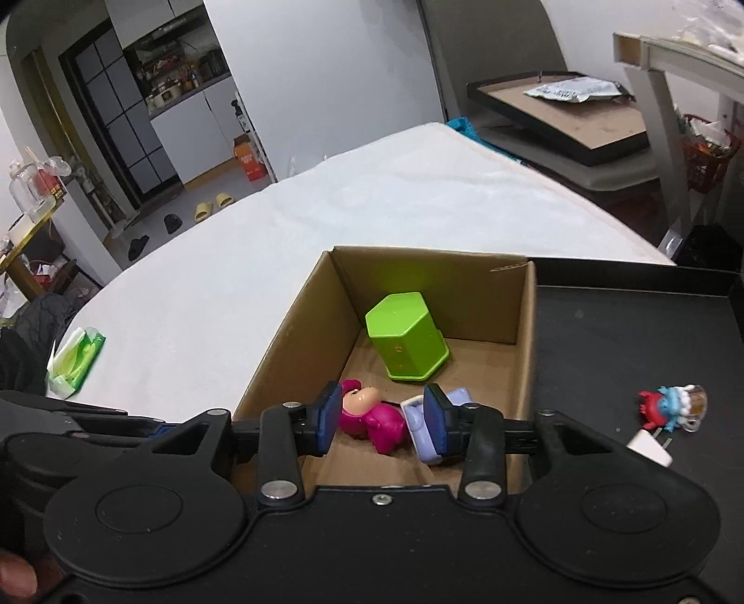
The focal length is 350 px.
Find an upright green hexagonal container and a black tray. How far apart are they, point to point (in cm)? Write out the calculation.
Upright green hexagonal container: pixel (405, 335), depth ≈ 24.4 cm
Black tray: pixel (628, 335), depth ≈ 25.4 cm
Offset in the image plane ≈ 20.4 cm
Depth offset = 25.4 - 24.4 = 1.0 cm
Straight-line distance = sqrt(offset in the image plane^2 + depth offset^2) = sqrt(20.4^2 + 1.0^2) = 20.4 cm
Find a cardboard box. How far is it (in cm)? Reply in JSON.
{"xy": [298, 344], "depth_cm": 23.8}
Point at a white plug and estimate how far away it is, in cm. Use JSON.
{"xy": [649, 446], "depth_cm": 17.5}
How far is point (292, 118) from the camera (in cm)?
139.6
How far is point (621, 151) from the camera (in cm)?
47.8
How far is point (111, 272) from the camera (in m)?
1.554
